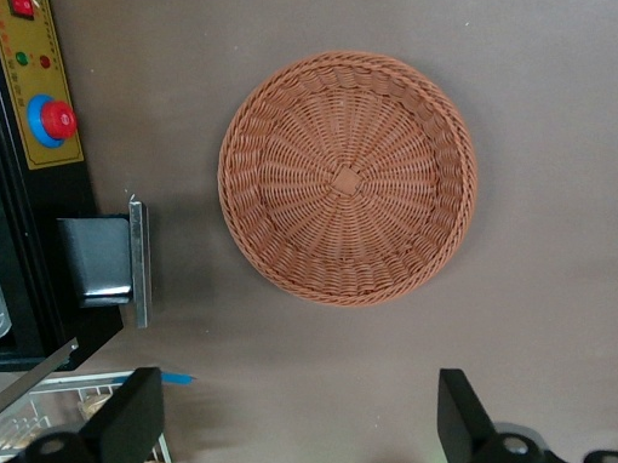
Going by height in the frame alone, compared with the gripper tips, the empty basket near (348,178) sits higher.
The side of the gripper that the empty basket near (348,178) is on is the right.
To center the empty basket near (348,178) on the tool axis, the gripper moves 0.026 m right and 0.040 m up.
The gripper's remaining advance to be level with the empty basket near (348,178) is 0.419 m.
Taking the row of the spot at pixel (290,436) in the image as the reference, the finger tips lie above it.
